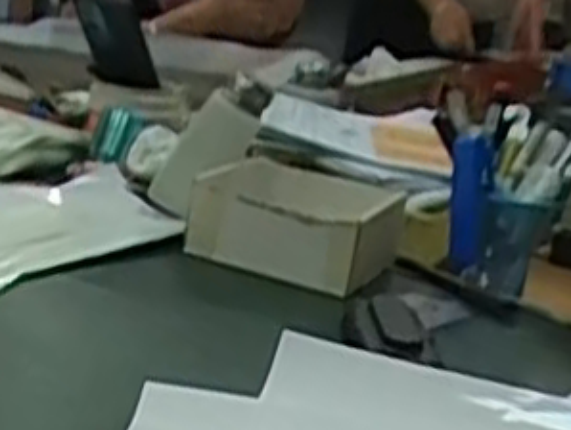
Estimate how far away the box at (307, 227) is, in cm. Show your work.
Endpoints: (190, 199), (397, 252)
Physical span ≈ 16.6 cm
Span in the image = sqrt((397 - 190)^2 + (252 - 199)^2) = 214 px
Focal length ≈ 1160 px
Distance = focal length * physical span / span in the image = 1160 * 16.6 / 214 = 90.0 cm
